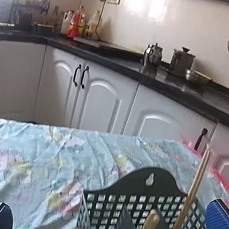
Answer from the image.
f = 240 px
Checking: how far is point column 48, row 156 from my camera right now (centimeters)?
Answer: About 53.2 centimeters.
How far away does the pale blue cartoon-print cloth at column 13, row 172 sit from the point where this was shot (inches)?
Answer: Somewhere near 17.4 inches.
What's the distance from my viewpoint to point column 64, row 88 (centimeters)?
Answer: I'd say 142.5 centimeters.
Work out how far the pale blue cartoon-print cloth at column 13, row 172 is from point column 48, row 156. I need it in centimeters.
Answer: About 10.6 centimeters.
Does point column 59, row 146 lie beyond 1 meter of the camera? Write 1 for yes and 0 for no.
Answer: 0
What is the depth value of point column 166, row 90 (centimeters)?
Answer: It's about 92.8 centimeters away.
